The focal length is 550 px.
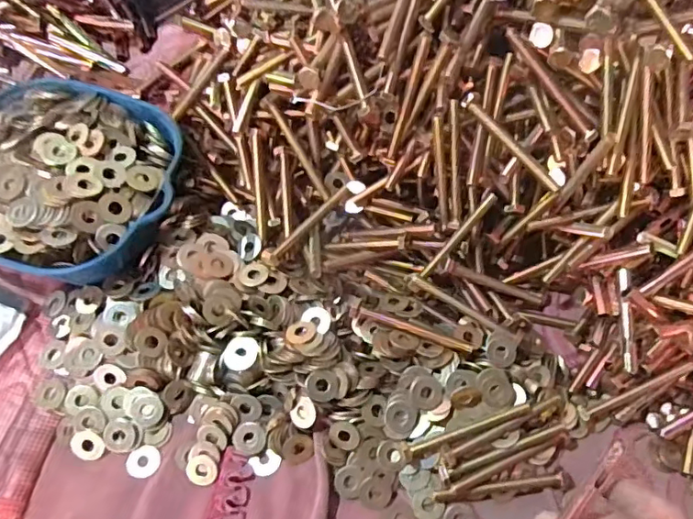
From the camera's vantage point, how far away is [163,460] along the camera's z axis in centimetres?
44.2

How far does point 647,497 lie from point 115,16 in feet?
2.34

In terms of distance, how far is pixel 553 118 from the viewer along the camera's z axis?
446 mm

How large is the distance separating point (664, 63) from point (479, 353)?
24.8 centimetres

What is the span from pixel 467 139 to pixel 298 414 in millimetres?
264

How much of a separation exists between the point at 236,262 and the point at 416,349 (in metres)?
0.17

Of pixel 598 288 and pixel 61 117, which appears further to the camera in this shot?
pixel 61 117

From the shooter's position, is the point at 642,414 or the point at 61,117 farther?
the point at 61,117

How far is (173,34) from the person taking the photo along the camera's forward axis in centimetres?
68.8

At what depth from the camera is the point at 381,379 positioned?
0.43 meters

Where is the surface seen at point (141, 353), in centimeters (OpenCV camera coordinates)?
(-16.0, 7.9, 45.4)

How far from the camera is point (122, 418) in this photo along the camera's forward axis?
1.490 feet

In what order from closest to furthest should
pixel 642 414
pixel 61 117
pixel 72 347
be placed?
pixel 642 414 → pixel 72 347 → pixel 61 117

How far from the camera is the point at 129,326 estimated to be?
1.511 feet

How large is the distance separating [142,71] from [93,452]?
0.42 m

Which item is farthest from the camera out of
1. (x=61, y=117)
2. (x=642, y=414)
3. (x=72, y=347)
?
(x=61, y=117)

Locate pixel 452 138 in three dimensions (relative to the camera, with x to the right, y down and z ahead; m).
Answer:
(0.091, -0.096, 0.458)

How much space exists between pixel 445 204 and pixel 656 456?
277 millimetres

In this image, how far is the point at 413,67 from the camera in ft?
1.49

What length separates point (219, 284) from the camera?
0.48 metres

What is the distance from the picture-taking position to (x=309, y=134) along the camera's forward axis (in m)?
0.53

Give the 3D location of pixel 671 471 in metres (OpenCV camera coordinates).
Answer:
(0.265, 0.173, 0.398)
